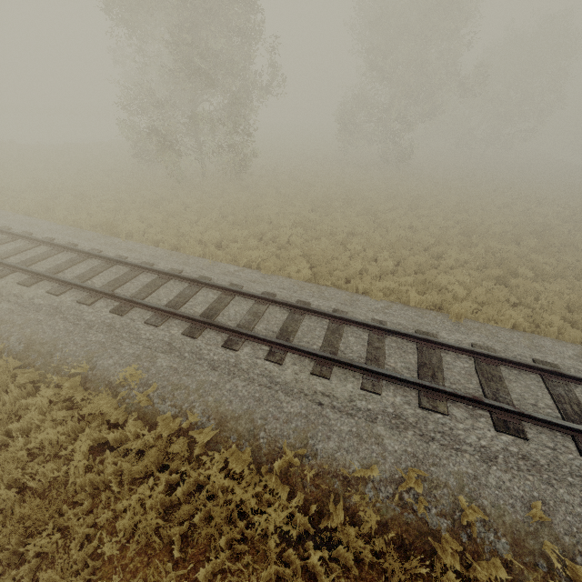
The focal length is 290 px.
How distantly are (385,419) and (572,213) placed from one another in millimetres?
21731

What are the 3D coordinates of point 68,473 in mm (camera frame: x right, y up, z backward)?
(-3620, -2969, -4738)

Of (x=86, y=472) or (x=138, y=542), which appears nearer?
(x=138, y=542)

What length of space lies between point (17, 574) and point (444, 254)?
1522 cm

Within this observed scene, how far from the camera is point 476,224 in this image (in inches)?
655

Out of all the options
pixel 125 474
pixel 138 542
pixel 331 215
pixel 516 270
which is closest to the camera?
pixel 138 542

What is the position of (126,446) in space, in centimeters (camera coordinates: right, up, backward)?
(-293, -277, -520)

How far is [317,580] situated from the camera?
414 cm

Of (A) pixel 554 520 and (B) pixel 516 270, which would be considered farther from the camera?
(B) pixel 516 270

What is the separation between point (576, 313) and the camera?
9555mm

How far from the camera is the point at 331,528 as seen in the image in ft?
15.3

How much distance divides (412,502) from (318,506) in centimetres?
152

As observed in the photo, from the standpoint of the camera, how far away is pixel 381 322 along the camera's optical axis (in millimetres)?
7906

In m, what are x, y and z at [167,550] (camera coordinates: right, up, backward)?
(-1.82, -3.83, -4.29)

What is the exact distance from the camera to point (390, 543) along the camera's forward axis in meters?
4.50

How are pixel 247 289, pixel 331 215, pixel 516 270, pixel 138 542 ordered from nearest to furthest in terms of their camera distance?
pixel 138 542 → pixel 247 289 → pixel 516 270 → pixel 331 215

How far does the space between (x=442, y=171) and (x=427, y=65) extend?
10.1 meters

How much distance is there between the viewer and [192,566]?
3.99 m

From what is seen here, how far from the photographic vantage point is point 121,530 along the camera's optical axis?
437 cm

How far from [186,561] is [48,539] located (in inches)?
74.4

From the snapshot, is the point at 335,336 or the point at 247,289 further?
the point at 247,289

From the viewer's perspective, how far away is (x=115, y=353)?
6613mm
